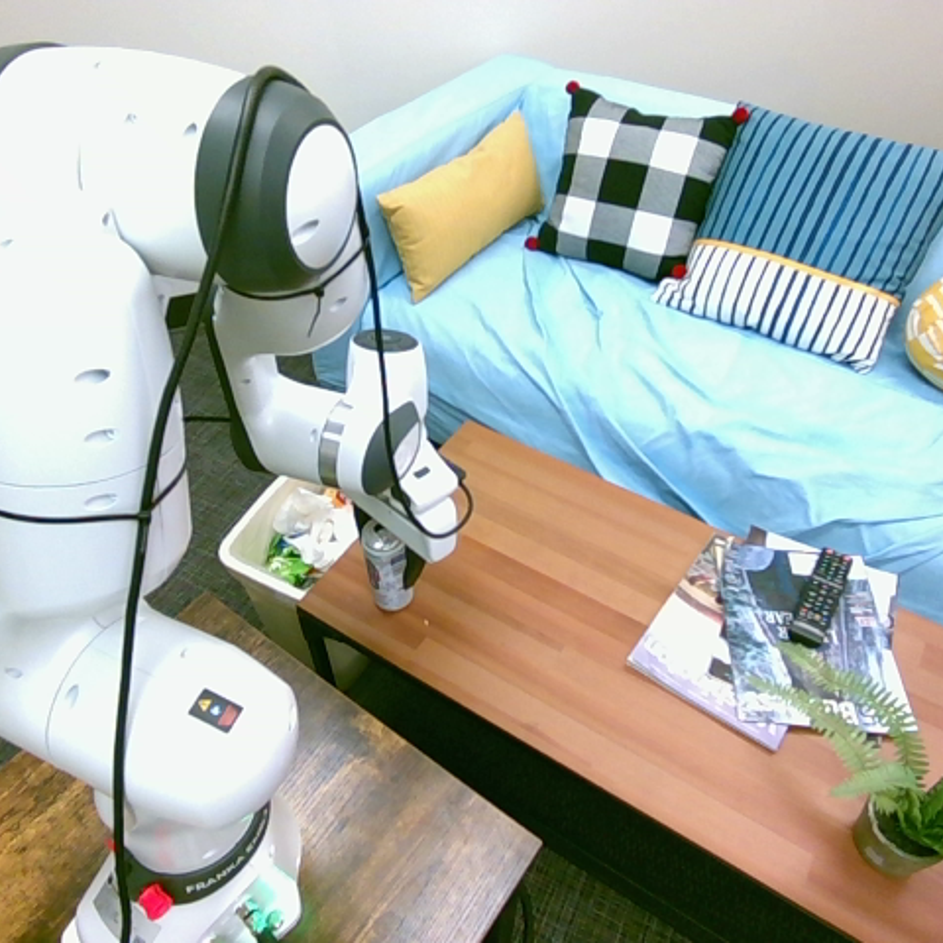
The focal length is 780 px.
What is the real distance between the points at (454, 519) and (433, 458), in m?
0.074
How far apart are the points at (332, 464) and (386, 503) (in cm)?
18.3
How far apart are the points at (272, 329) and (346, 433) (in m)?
0.186
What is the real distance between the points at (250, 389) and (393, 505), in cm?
26.6
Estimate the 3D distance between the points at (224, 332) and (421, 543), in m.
0.366
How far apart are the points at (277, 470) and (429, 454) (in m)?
0.182
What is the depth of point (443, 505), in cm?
87.6
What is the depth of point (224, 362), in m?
0.674
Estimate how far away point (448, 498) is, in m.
0.883
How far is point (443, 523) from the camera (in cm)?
87.7
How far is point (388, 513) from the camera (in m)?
0.931
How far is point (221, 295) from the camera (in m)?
0.622
